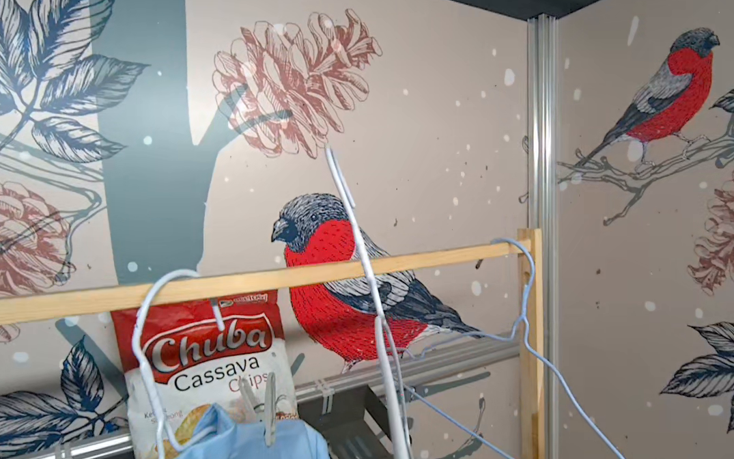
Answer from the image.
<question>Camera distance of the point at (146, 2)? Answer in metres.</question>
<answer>Its depth is about 0.549 metres.</answer>
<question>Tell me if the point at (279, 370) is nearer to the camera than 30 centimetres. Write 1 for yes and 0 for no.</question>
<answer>0</answer>
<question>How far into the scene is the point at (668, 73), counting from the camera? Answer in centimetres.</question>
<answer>Somewhere near 65.6 centimetres.</answer>
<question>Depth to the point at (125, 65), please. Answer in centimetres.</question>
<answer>54.0 centimetres or so.</answer>
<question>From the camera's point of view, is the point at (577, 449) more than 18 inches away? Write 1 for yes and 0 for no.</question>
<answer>1</answer>
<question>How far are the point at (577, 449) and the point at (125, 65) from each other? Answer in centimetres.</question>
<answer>It comes to 88.6 centimetres.</answer>
